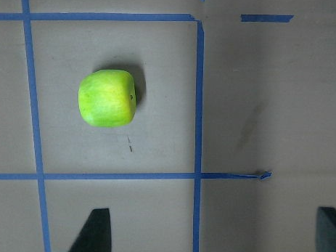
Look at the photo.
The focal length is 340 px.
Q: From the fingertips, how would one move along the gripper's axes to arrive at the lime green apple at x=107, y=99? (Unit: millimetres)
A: 114 millimetres left; 20 millimetres up; 256 millimetres forward
